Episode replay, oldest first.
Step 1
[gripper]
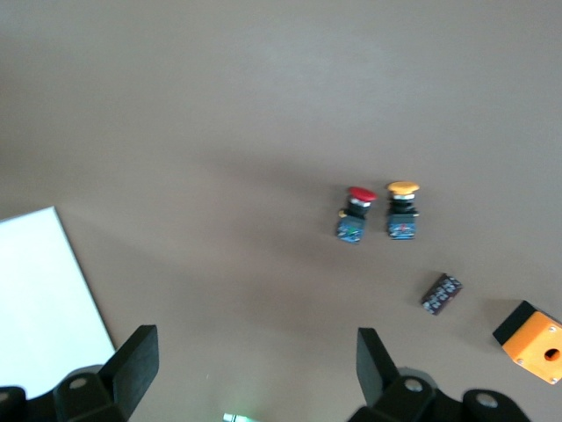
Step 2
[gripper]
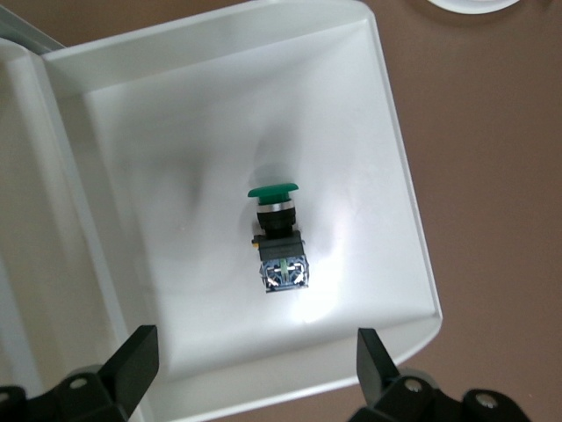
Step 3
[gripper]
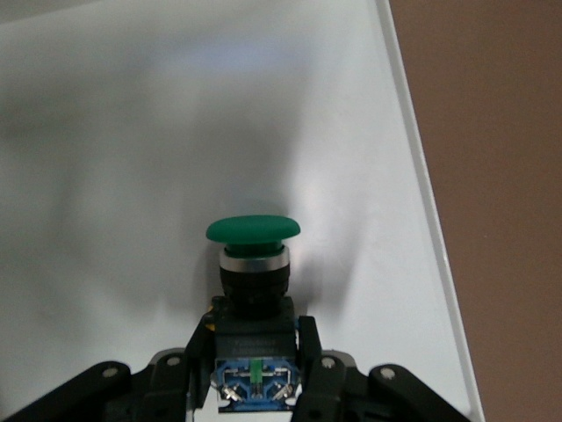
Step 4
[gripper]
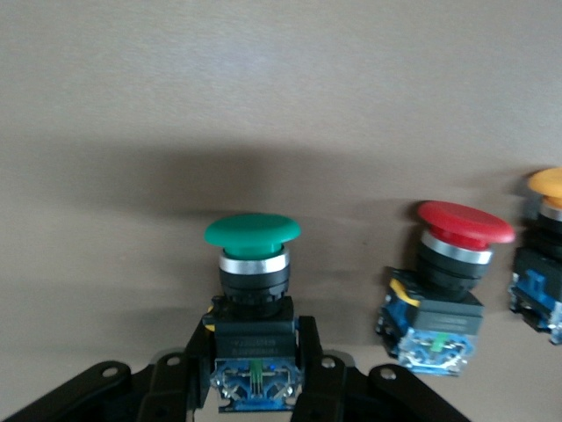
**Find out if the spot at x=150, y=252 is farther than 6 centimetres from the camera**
yes

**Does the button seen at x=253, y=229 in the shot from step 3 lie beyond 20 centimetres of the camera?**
no

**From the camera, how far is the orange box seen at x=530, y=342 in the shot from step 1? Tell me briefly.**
Depth: 47.9 centimetres.

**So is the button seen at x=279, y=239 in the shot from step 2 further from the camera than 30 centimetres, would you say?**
no

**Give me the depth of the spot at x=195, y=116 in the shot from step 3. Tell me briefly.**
It's about 16.1 centimetres away.

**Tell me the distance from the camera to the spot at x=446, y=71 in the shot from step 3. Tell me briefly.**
21.3 centimetres from the camera.

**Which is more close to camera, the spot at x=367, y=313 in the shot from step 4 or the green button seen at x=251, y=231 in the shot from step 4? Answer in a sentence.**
The green button seen at x=251, y=231 in the shot from step 4 is in front.

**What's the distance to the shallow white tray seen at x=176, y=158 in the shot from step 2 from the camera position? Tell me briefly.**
Somewhere near 28.3 centimetres.

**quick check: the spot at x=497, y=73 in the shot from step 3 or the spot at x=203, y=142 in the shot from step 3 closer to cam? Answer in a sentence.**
The spot at x=203, y=142 in the shot from step 3 is in front.

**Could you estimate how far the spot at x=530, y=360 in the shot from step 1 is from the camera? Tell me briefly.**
About 48.4 centimetres from the camera.

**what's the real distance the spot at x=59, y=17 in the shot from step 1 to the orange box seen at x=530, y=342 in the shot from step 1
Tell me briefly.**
Just about 81.6 centimetres.

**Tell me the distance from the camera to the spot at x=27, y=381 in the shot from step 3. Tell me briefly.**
Estimated at 16.4 centimetres.

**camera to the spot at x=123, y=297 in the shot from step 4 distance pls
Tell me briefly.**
Depth: 16.1 centimetres.

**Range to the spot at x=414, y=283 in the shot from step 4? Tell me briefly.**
15.8 centimetres or so.

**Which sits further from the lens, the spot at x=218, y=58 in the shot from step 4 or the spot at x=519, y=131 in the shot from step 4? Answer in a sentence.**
I'd go with the spot at x=519, y=131 in the shot from step 4.

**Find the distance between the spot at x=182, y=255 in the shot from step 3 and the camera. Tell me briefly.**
Looks like 16.7 centimetres.

